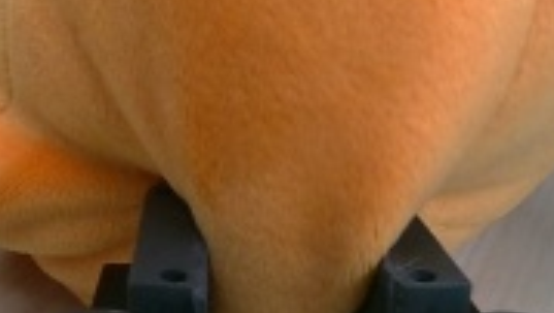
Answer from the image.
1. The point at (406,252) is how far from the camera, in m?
That's 0.083 meters.
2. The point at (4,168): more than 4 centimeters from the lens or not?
yes
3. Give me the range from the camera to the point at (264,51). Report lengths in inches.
That's 2.8 inches.
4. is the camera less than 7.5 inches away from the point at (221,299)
yes
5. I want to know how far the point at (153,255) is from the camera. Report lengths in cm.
Close to 7.8 centimeters.
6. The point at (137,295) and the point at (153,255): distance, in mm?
Best guess: 7 millimeters.
